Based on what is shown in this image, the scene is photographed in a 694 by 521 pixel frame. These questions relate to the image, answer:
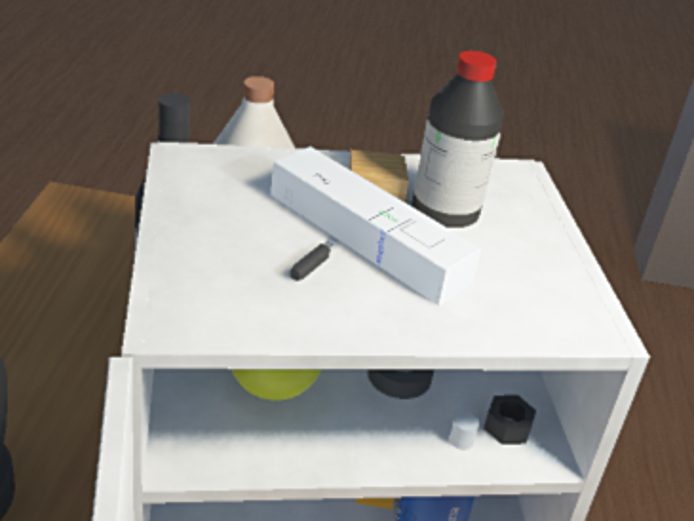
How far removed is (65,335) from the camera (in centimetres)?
104.3

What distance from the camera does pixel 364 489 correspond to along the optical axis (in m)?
0.728

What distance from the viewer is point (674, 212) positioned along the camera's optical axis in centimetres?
228.7

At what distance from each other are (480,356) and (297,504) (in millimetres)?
310

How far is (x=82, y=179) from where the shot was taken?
2499mm

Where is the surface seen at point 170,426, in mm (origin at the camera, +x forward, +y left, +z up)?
(753, 143, -134)

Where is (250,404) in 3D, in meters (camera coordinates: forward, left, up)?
(0.783, 0.082, -0.121)

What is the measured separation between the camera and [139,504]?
0.707 m

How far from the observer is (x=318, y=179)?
754 millimetres

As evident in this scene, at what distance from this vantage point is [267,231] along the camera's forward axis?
2.454ft

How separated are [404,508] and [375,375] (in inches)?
5.18

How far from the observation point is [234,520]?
85.6 cm

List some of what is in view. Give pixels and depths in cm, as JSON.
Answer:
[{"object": "block", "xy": [383, 172], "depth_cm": 79.9}, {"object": "bottle", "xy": [459, 145], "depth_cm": 73.4}, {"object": "plug", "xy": [312, 261], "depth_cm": 70.2}, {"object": "box", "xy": [375, 225], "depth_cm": 71.1}]
